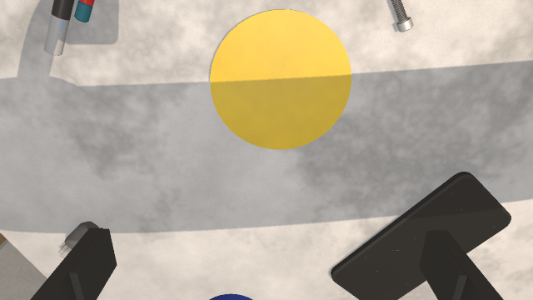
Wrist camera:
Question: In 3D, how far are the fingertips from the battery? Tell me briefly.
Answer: Measured from the fingertips, the battery is 20.6cm away.

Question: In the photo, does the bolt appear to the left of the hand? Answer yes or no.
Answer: no

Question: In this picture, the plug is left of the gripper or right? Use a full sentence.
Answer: Relative to the end effector, the plug falls on the left.

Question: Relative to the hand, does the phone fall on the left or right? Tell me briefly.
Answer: Measured against the claw, the phone lies right.

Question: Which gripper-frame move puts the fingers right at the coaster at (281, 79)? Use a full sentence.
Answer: The end effector reaches the coaster with its fingertips after moving 0.9cm to the right, 1.7cm up and 15.9cm forward.

